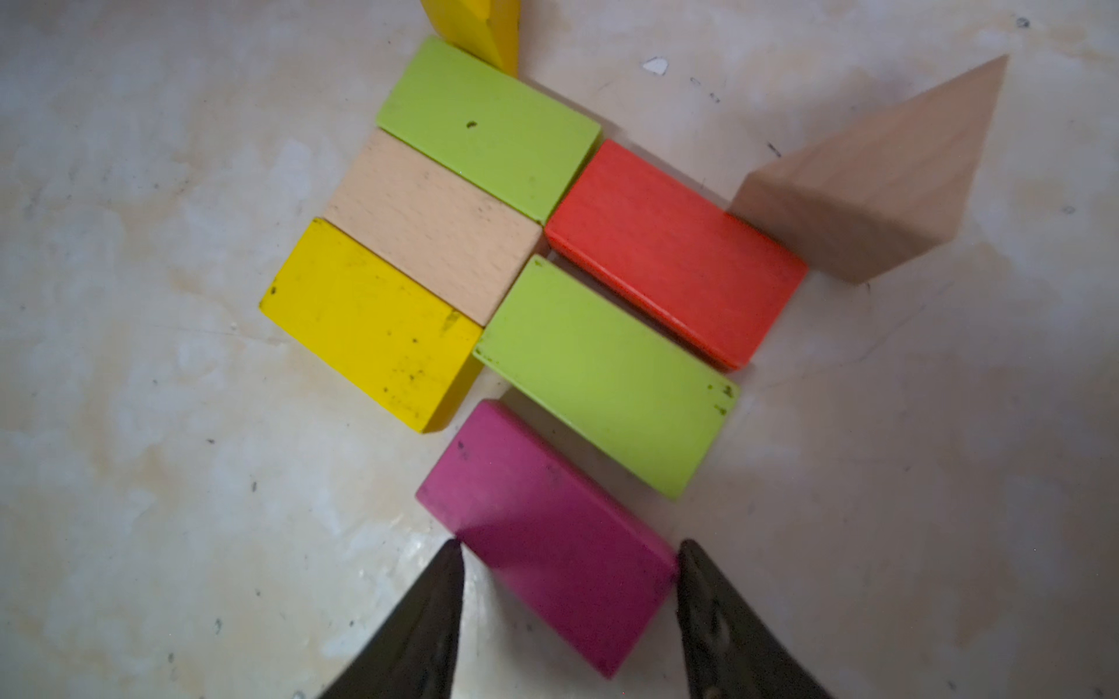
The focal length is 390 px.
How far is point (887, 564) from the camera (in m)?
0.096
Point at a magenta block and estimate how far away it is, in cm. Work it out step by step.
Location: (577, 557)
Endpoints: (446, 450), (649, 620)
Size in pixels = √((649 − 446)² + (620 − 450)²) = 265 px
Real size ≈ 5.8 cm
Distance from the camera = focal length × real size ÷ size in pixels = 390 × 5.8 ÷ 265 = 8.5 cm
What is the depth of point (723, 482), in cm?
10.3
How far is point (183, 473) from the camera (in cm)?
12.2
